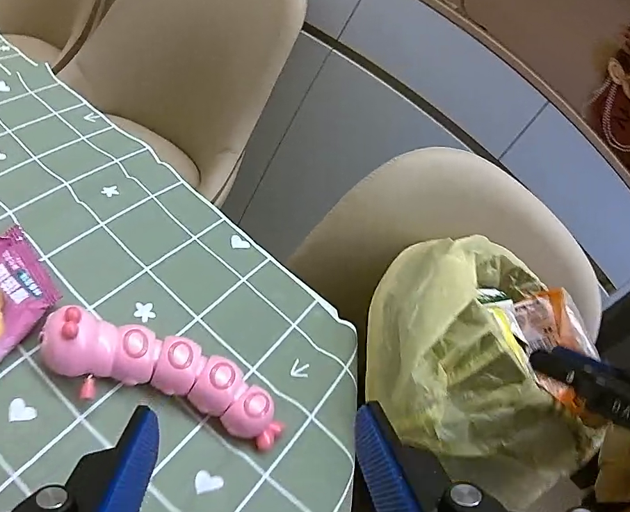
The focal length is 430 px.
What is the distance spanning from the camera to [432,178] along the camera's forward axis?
1.236 ft

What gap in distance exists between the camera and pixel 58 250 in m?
0.240

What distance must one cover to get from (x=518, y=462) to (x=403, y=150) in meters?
0.750

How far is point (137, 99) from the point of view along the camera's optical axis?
843 millimetres

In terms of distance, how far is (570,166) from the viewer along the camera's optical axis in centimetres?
75.2

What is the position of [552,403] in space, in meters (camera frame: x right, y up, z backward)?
(0.161, -0.090, -0.240)

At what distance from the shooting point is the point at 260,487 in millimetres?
209

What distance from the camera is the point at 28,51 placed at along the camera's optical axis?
0.877m

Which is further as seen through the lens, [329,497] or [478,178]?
[478,178]

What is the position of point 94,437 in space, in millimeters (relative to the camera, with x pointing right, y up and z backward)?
(-112, -92, -183)

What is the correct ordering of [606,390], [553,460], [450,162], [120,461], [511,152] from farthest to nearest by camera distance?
[511,152] > [450,162] > [553,460] > [606,390] > [120,461]

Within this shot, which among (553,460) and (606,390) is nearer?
(606,390)

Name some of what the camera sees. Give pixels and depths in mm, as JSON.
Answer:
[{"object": "pink caterpillar toy", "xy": [165, 364], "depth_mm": 207}, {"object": "green checked tablecloth", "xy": [147, 159], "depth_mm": 330}]

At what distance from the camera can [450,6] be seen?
0.853m

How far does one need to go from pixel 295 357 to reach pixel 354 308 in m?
0.120

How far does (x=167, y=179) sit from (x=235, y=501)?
9.70 inches

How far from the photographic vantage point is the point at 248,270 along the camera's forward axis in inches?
12.13

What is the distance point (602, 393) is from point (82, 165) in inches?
15.51
